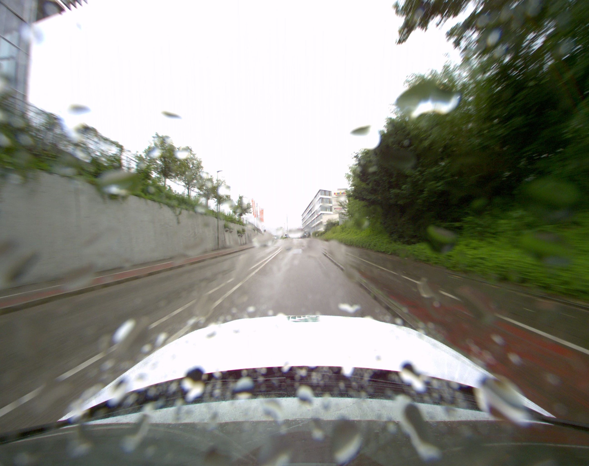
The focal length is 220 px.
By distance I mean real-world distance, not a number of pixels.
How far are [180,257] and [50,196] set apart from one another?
8.30m

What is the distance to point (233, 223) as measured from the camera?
29840 millimetres

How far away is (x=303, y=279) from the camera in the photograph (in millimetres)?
7460

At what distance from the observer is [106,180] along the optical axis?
11.4 m

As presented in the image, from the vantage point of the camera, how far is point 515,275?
16.2 feet

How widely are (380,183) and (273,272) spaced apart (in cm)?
729

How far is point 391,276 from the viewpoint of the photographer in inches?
256

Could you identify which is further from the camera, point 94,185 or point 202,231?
point 202,231

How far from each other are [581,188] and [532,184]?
135cm

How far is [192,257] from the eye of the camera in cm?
1648

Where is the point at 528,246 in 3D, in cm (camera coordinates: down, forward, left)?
(34, 525, -548)

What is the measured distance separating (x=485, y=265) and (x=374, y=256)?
5.53m

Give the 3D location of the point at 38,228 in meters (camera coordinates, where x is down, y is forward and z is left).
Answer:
(-0.11, 7.53, 8.87)

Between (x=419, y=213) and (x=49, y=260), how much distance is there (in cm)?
1451

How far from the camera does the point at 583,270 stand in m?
3.71

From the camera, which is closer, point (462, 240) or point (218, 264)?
point (462, 240)

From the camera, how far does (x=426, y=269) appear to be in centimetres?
701

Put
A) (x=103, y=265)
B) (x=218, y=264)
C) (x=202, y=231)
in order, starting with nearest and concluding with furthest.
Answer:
(x=103, y=265), (x=218, y=264), (x=202, y=231)

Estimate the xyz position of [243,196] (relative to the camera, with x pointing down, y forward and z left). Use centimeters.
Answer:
(-675, 4256, 1066)

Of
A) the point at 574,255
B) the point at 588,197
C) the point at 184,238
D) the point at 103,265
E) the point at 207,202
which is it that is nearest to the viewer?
the point at 574,255

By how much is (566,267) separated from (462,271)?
240 cm

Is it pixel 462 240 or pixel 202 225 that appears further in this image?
pixel 202 225

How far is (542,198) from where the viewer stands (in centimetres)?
886
